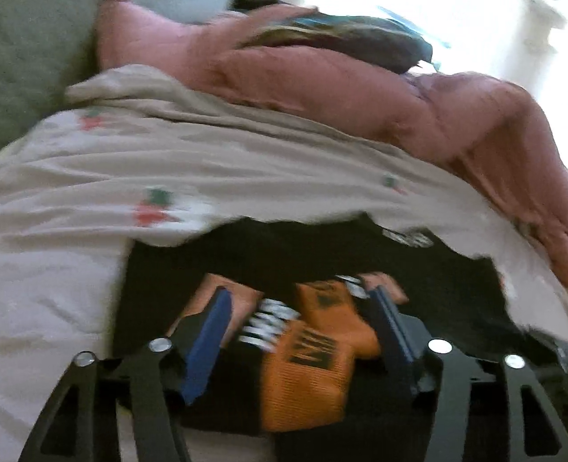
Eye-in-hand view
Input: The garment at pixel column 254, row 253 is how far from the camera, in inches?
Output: 10.4 in
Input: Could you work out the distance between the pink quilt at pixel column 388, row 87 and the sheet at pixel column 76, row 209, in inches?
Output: 25.2 in
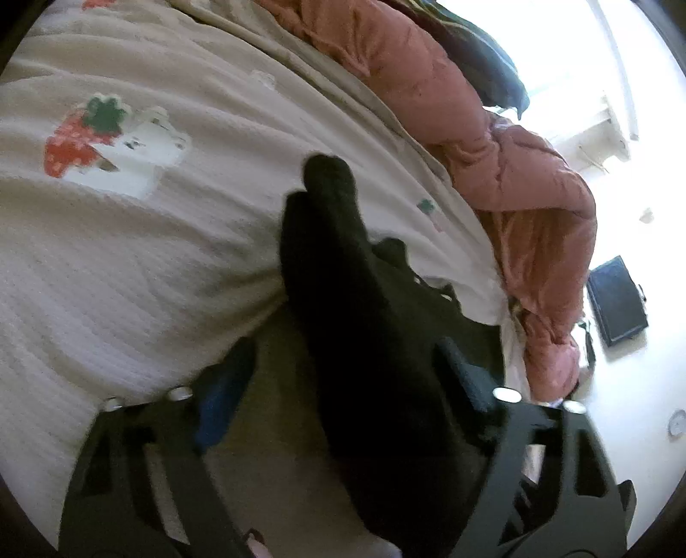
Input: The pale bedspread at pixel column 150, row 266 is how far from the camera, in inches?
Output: 4.0 in
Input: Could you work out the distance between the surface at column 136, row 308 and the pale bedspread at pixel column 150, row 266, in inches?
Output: 0.9 in
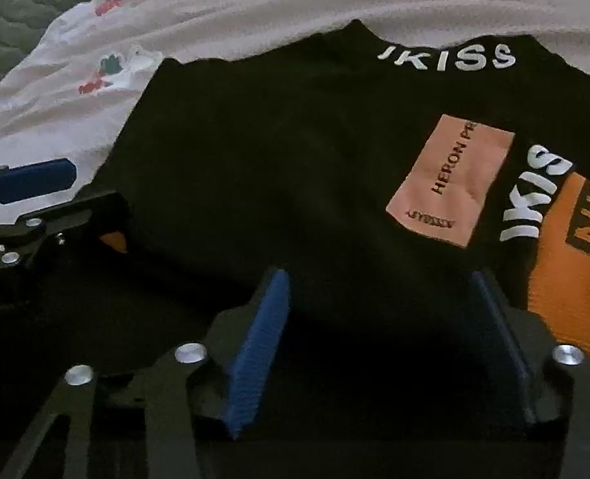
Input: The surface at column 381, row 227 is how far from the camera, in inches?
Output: 6.5 in
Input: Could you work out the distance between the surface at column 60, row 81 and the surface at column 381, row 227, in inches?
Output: 17.4 in
